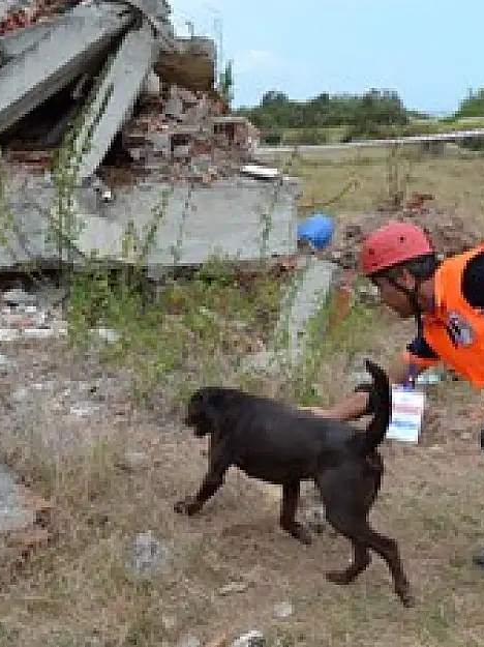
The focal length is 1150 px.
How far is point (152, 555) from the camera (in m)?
4.219
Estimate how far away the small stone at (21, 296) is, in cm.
767.6
